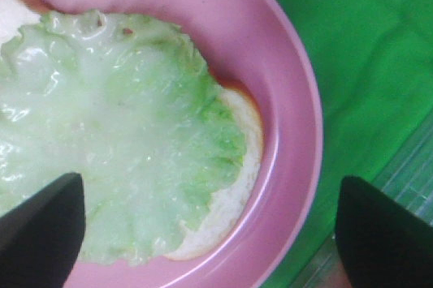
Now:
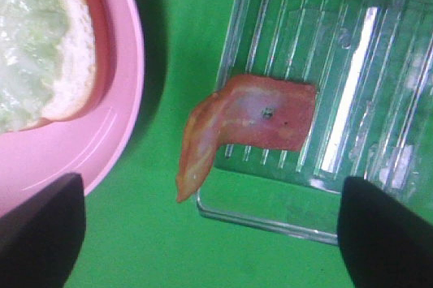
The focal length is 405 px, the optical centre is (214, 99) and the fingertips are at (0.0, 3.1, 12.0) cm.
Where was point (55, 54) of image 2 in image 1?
[208, 201]
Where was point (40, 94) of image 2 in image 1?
[177, 238]
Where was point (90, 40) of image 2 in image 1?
[247, 196]
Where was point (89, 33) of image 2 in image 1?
[249, 190]
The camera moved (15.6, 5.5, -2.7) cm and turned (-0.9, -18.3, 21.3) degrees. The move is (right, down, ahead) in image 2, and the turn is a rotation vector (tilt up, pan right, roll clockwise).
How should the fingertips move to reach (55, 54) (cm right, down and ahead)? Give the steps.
In image 1: (208, 201)
Lens distortion: small
Corrected for the turn = (208, 201) rotated by (0.9, 18.3, -21.3) degrees = (378, 171)
Shift in x = 378 - 55 = 323 px
Pixels from centre = 378 - 214 = 164 px
Depth = (focal length * move right - pixels from centre * move ahead) / shift = (405 * 15.6 - 164 * (-2.7)) / 323 = (6318 - (-442.8)) / 323 = 6760.8 / 323 = 20.9 cm
Right of the camera = (x - centre x) * depth / focal length = (55 - 214) * 20.9 / 405 = -8.2 cm
Down from the camera = (y - centre y) * depth / focal length = (54 - 99) * 20.9 / 405 = -2.3 cm
Offset = (right, down, depth) - fingertips = (-8.2, -2.3, 20.9) - (0.0, 3.1, 12.0) = (-8.2, -5.4, 8.9) cm
Between the fingers? no
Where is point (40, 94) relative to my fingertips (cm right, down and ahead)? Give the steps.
In image 1: (177, 238)
Lens distortion: small
Corrected for the turn = (177, 238) rotated by (0.9, 18.3, -21.3) degrees = (360, 216)
Shift in x = 360 - 40 = 320 px
Pixels from centre = 360 - 214 = 146 px
Depth = (focal length * move right - pixels from centre * move ahead) / shift = (405 * 15.6 - 146 * (-2.7)) / 320 = (6318 - (-394.2)) / 320 = 6712.2 / 320 = 21.0 cm
Right of the camera = (x - centre x) * depth / focal length = (40 - 214) * 21.0 / 405 = -9.0 cm
Down from the camera = (y - centre y) * depth / focal length = (94 - 99) * 21.0 / 405 = -0.3 cm
Offset = (right, down, depth) - fingertips = (-9.0, -0.3, 21.0) - (0.0, 3.1, 12.0) = (-9.0, -3.4, 9.0) cm
Between the fingers? no
